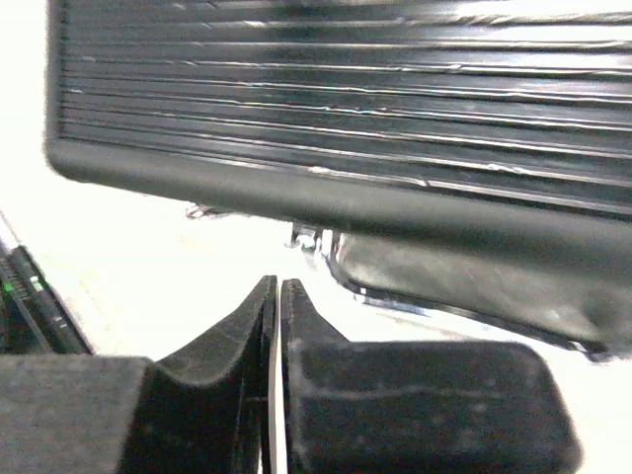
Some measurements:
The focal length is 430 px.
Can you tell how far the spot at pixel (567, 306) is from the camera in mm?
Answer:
141
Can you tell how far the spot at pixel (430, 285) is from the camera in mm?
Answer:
158
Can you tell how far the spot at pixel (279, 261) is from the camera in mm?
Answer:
183
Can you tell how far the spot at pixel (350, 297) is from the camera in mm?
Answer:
170
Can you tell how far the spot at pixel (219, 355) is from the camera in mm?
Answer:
78
